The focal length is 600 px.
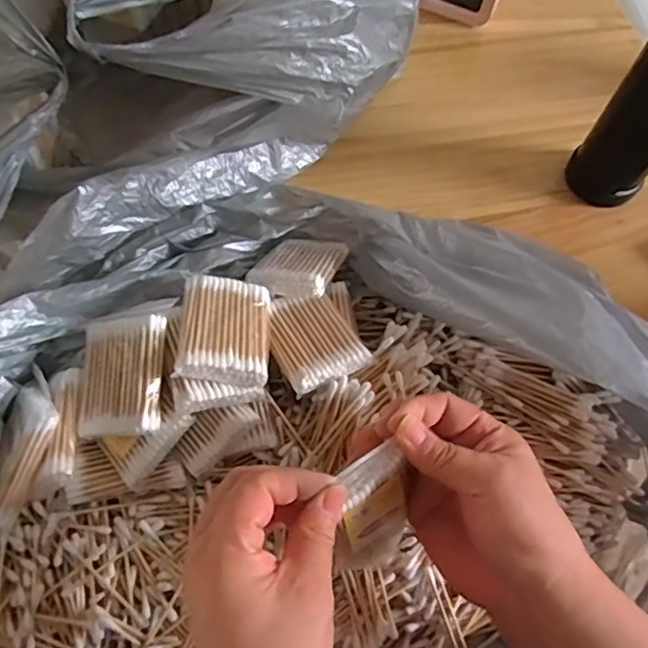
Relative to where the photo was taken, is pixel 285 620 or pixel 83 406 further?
pixel 83 406

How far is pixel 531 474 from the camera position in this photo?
31.5 cm

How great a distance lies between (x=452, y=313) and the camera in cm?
39.5

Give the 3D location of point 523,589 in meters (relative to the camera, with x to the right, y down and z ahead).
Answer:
(0.099, 0.131, 0.296)

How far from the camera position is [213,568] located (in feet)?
0.863

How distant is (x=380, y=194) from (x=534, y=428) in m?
0.256

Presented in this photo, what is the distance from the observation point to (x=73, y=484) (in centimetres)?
37.4

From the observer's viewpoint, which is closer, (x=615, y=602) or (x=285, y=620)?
(x=285, y=620)

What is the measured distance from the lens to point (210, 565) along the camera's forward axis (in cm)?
26.4

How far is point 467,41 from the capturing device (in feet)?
2.221

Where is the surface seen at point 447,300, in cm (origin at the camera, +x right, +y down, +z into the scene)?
(8.2, -1.6, 39.6)

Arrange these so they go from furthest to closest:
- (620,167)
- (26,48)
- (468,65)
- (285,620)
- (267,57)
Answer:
(468,65), (620,167), (26,48), (267,57), (285,620)

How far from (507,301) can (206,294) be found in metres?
0.196

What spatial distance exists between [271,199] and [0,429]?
246mm

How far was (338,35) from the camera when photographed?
375 millimetres

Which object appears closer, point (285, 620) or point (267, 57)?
point (285, 620)

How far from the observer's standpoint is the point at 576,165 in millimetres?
557

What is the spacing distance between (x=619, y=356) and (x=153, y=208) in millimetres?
333

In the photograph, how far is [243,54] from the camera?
35.9 cm

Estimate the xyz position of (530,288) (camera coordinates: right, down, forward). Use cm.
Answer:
(13.7, -2.3, 39.5)

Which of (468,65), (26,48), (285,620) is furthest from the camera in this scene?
(468,65)

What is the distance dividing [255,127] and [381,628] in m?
0.338

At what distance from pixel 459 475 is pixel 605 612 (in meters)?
0.093
